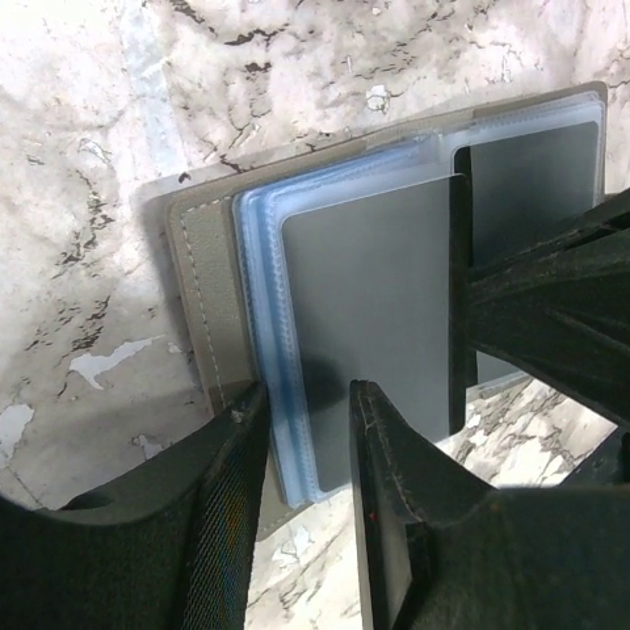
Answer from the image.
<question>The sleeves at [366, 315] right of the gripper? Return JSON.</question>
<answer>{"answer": true}</answer>
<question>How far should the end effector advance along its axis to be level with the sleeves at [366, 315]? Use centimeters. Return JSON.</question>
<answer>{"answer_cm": 2.1}</answer>
